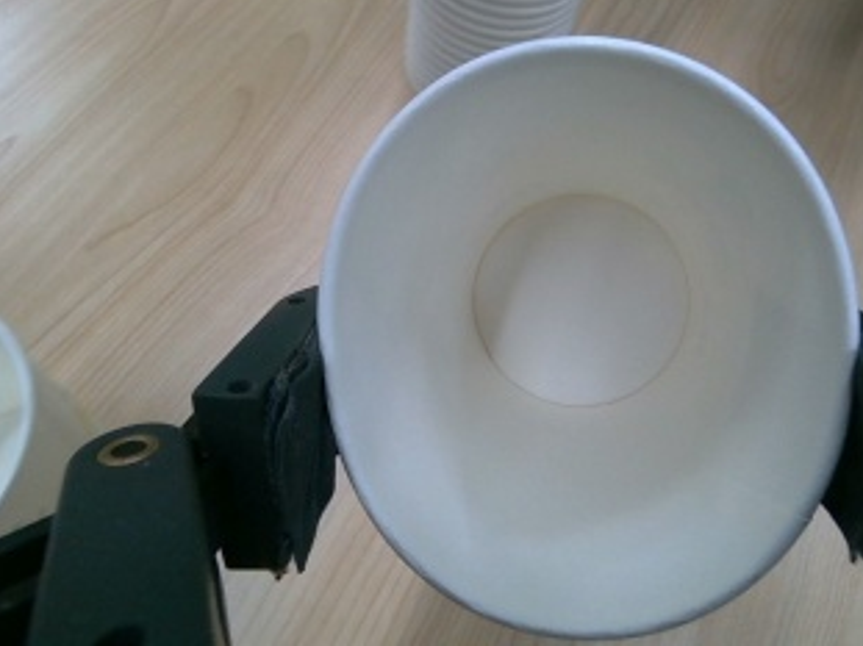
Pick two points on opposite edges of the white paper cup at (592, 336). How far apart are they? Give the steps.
Physical size ≈ 7.2 cm
Endpoints: (320, 336), (856, 336)
Apparent size = 856 - 320 = 536 px
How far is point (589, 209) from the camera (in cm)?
12.0
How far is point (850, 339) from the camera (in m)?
0.080
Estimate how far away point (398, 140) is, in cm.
8.2
